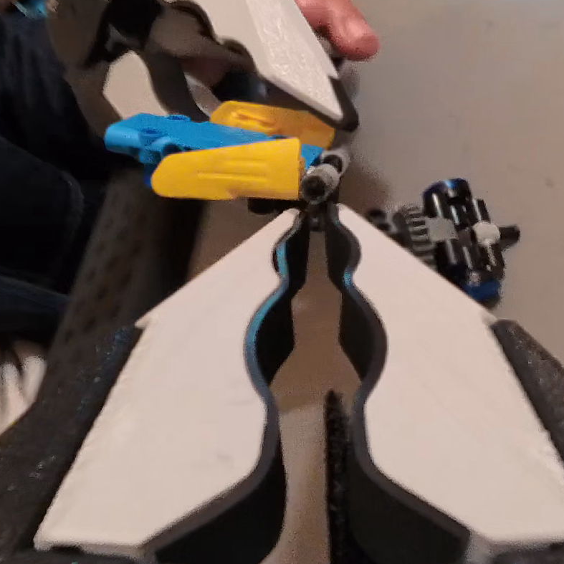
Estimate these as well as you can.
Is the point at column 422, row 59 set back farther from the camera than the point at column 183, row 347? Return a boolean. true
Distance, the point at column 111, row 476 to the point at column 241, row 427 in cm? 1.7
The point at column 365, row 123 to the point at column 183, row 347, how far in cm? 21.9
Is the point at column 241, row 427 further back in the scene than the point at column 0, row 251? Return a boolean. false
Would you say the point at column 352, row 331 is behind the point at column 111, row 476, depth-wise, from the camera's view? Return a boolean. true
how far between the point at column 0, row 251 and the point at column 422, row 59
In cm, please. 34.9
